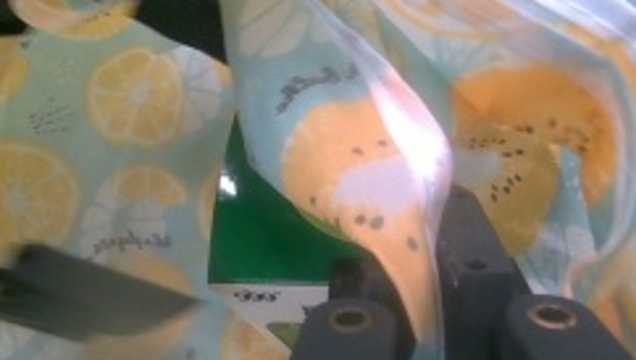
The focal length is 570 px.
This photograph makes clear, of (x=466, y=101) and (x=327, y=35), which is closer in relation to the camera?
(x=327, y=35)

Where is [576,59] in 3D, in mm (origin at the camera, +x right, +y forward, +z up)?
(52, 112, 24)

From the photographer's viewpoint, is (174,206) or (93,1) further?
(174,206)

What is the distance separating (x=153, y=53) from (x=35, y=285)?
0.17 metres

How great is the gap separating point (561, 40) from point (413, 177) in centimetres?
4.6

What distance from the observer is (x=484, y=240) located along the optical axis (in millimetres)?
85

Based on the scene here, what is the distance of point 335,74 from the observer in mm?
98

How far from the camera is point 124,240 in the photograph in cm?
24.3

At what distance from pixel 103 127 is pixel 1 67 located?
0.183 feet

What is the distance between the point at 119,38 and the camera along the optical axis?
0.27m

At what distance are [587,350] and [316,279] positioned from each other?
71mm

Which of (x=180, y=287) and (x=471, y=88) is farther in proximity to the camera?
(x=180, y=287)

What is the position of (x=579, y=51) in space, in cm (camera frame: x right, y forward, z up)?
(5.2, 11.0, 2.6)

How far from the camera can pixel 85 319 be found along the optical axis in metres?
0.13

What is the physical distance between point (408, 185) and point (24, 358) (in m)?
0.20

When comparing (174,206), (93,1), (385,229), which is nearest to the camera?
(385,229)

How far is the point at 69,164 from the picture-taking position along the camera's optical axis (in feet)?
0.84

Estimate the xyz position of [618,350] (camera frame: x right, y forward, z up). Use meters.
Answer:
(0.034, 0.061, -0.019)

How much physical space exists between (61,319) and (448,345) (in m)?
0.09

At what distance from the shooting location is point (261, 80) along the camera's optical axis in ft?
0.34

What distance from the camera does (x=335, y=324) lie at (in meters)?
0.07

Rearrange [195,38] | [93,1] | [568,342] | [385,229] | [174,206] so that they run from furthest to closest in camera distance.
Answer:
[174,206] → [195,38] → [93,1] → [385,229] → [568,342]

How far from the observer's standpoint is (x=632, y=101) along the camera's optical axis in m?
0.11
